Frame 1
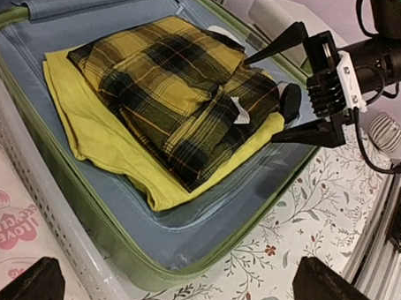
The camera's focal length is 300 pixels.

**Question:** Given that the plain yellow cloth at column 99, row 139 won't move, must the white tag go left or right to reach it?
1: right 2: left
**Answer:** 2

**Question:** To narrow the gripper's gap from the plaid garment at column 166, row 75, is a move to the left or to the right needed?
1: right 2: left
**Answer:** 2

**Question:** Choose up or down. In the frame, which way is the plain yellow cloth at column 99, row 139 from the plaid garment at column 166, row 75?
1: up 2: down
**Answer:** 2

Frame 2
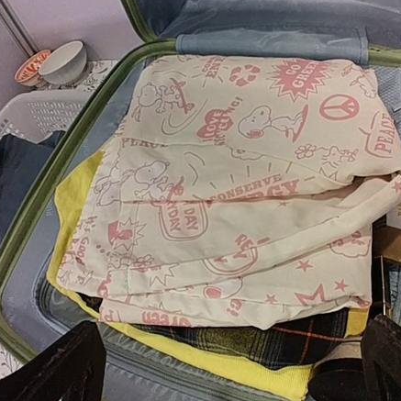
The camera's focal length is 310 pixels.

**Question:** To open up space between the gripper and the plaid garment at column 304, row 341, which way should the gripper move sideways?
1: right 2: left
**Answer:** 2

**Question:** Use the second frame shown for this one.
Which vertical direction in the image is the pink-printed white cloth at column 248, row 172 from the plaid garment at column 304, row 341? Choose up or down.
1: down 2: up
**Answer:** 2

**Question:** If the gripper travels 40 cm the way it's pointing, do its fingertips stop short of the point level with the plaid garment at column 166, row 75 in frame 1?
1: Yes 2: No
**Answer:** 2

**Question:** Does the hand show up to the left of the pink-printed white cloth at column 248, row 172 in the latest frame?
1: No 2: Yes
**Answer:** 2

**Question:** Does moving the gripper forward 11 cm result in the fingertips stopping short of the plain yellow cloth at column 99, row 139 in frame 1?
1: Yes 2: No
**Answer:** 1

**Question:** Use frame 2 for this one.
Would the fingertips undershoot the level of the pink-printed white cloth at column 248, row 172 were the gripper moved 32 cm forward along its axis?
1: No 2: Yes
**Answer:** 1

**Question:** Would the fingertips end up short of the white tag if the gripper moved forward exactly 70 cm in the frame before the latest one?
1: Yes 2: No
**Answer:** 2

